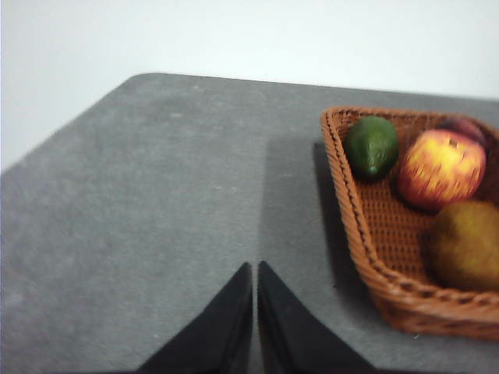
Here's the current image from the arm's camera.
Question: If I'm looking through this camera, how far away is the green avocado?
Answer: 14.1 inches

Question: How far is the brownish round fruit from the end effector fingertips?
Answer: 7.4 inches

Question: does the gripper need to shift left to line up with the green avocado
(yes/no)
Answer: no

